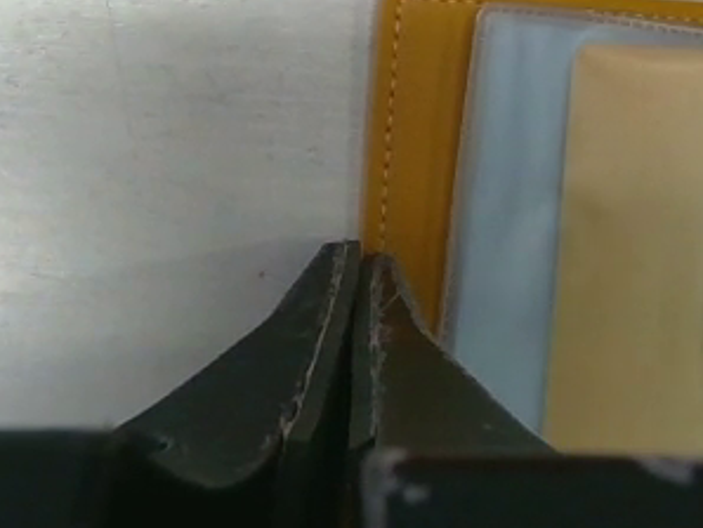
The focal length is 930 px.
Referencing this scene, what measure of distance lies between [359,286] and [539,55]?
0.164 ft

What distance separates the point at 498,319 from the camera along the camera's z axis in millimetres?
156

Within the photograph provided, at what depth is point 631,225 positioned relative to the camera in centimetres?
15.1

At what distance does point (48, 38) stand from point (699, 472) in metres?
0.124

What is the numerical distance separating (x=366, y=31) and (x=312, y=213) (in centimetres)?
3.0

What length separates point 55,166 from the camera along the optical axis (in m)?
0.141

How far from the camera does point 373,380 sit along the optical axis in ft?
0.304

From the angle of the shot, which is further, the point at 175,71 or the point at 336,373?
the point at 175,71

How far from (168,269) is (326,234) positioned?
26 millimetres

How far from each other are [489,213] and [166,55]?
0.057 m

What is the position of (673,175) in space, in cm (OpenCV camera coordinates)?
(5.3, -1.4, 14.9)

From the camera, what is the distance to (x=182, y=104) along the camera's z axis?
5.59 inches

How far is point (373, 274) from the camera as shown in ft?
0.430

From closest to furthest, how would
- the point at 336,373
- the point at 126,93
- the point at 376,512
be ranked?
the point at 376,512 < the point at 336,373 < the point at 126,93

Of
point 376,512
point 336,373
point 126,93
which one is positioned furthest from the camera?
point 126,93

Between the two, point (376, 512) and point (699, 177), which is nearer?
point (376, 512)

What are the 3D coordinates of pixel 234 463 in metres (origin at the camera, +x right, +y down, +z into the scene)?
(-0.009, 0.015, 0.072)

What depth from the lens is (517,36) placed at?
14.5cm

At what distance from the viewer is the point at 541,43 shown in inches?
5.70

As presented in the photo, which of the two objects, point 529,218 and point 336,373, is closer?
point 336,373

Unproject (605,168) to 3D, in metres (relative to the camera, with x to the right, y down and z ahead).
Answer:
(0.041, -0.016, 0.149)

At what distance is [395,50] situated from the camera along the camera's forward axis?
14.6 centimetres
